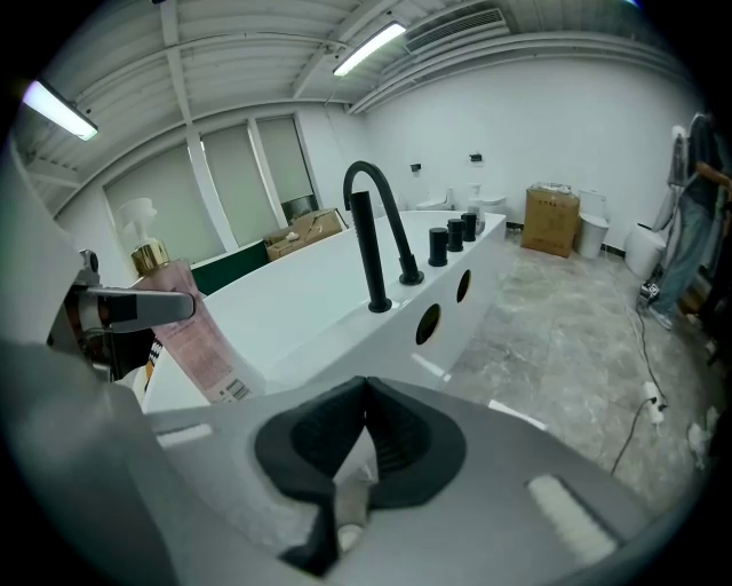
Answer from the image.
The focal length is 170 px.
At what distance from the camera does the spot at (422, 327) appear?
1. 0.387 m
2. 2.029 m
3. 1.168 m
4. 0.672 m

1. 0.387 m

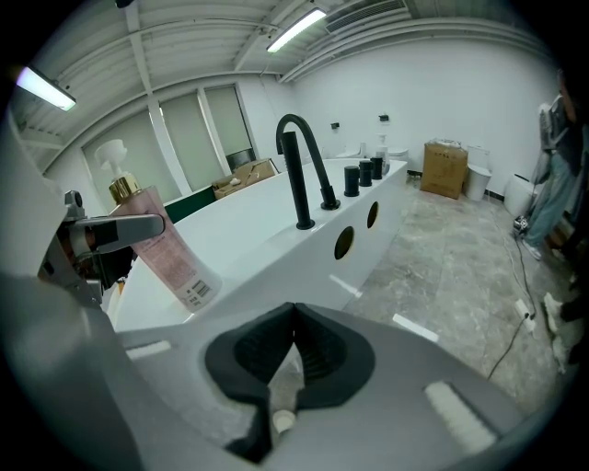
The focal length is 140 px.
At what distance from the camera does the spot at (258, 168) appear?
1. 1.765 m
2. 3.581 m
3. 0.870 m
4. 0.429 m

1. 1.765 m

